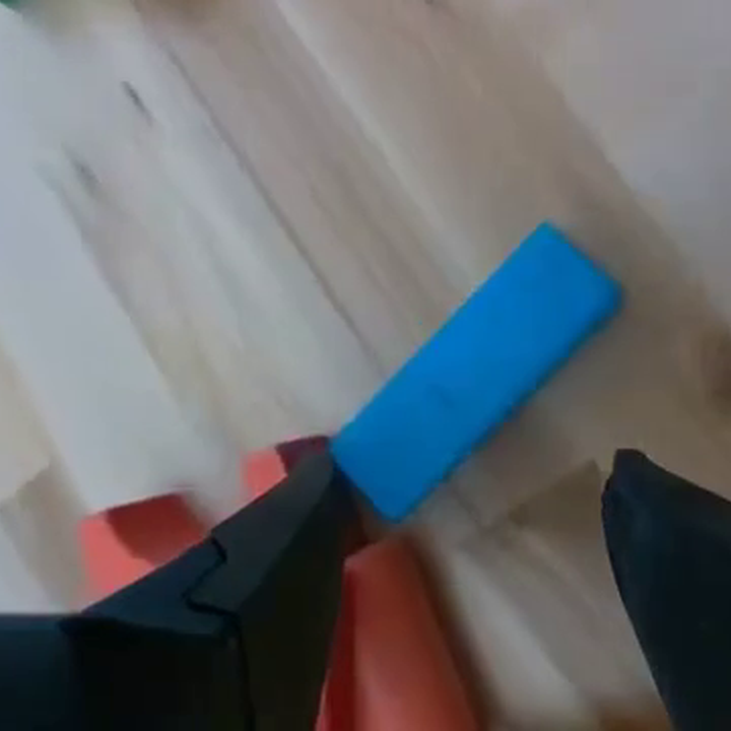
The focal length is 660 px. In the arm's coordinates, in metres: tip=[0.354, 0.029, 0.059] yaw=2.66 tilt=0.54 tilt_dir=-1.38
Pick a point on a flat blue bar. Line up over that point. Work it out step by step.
Flat blue bar: at (480, 370)
Going straight down, the gripper lands at: (532, 463)
Offset right in the picture ≈ -0.009 m
Offset up in the picture ≈ 0.022 m
Picture right, in the arm's axes = (cos(yaw), sin(yaw)) = (cos(2.66), sin(2.66)) = (-0.886, 0.463)
Picture up, in the arm's axes = (-sin(yaw), cos(yaw)) = (-0.463, -0.886)
Move = offset right * picture right + offset up * picture up = -0.009 * (-0.886, 0.463) + 0.022 * (-0.463, -0.886) = (-0.002, -0.024) m
Target = tip + move = (0.354, 0.029) + (-0.002, -0.024) = (0.352, 0.005) m
Length of the move = sqrt((-0.002)^2 + (-0.024)^2) = 0.024 m
Already lined up (within 0.02 m)? 0.024 >= 0.02, so no
